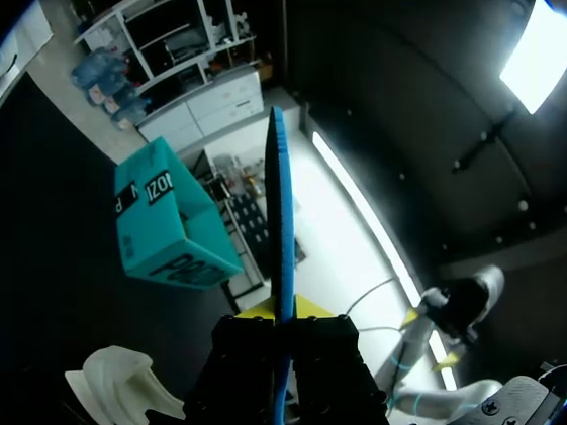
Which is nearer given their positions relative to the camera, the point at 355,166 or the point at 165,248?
the point at 165,248

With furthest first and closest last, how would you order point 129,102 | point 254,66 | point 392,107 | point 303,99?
1. point 303,99
2. point 254,66
3. point 392,107
4. point 129,102

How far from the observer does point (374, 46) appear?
6.296 feet

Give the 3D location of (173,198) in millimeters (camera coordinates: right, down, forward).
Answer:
(-204, -27, 358)

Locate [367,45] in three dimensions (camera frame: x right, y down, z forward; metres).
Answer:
(1.085, -2.200, 2.009)

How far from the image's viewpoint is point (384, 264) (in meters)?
3.06

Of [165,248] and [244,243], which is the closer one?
[165,248]

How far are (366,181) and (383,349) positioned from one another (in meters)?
2.71

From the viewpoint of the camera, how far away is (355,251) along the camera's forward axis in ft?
10.32

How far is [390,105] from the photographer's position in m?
2.41

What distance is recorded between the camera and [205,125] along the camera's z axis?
3.07 m

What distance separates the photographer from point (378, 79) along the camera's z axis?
7.501ft

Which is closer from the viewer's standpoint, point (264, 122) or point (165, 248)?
point (165, 248)

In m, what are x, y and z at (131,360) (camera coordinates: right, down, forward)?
(-0.140, 0.135, 0.121)

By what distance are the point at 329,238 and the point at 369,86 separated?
2.41 meters

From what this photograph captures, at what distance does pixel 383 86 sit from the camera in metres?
2.29

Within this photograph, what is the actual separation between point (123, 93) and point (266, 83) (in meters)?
2.75

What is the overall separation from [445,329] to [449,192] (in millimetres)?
2708

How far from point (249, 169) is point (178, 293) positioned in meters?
3.44

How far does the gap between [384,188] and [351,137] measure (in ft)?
3.46

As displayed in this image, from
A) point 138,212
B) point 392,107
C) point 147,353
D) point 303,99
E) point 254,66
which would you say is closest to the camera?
point 147,353

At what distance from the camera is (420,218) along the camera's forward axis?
9.477 ft

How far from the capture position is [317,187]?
3.58m
